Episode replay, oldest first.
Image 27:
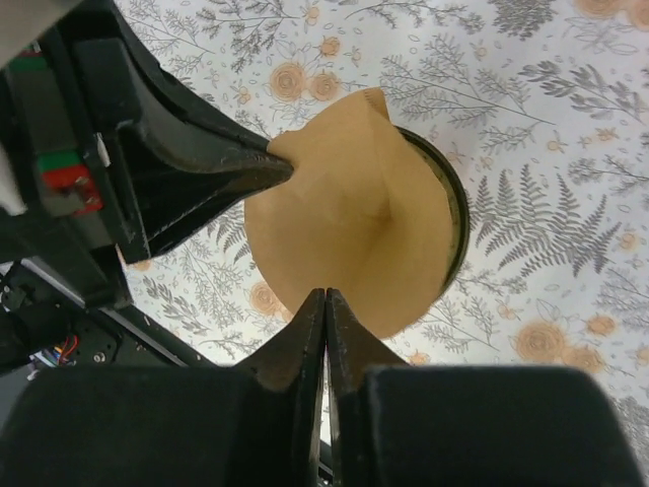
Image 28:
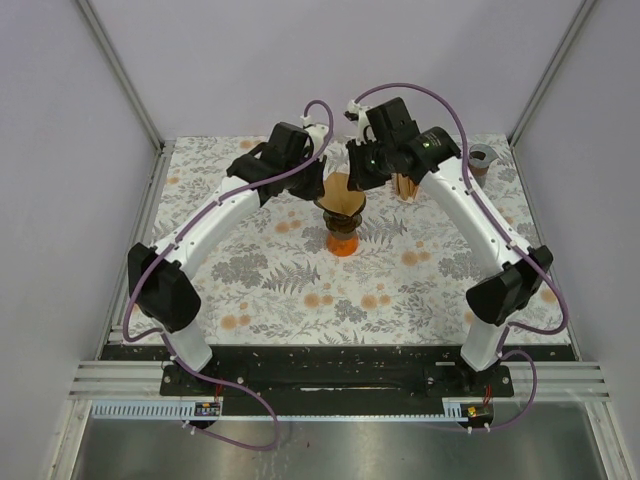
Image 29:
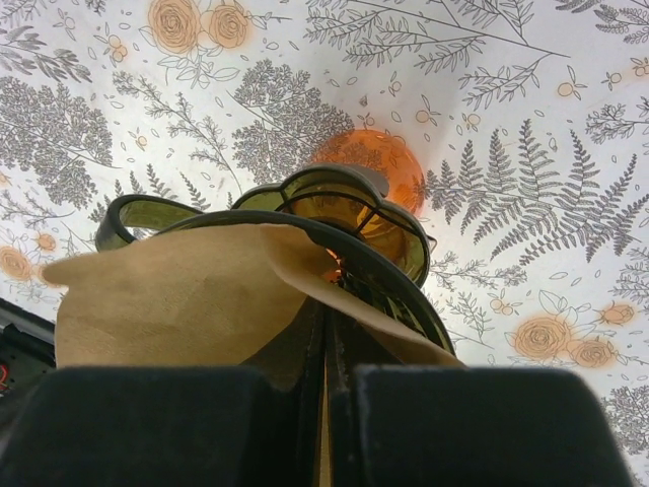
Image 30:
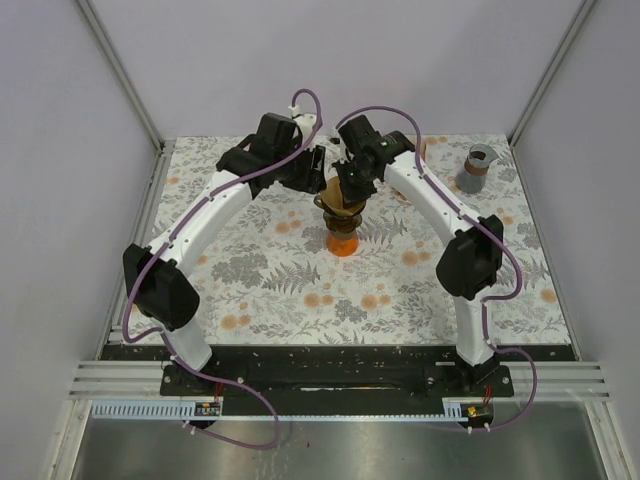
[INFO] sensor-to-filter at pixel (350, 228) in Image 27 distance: 21.6 cm
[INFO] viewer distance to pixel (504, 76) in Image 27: 36.0 cm
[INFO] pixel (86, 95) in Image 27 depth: 9.1 cm
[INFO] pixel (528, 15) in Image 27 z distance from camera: 34.8 cm
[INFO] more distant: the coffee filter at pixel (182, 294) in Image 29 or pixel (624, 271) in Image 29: Pixel (624, 271) in Image 29
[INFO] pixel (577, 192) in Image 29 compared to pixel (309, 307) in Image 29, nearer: Pixel (309, 307) in Image 29
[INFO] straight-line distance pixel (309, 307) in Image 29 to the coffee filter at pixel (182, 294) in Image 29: 3.7 cm
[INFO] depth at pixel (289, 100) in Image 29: 28.3 cm
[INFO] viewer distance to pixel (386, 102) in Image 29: 27.1 cm
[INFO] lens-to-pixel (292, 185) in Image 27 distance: 20.7 cm
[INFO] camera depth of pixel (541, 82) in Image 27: 35.3 cm
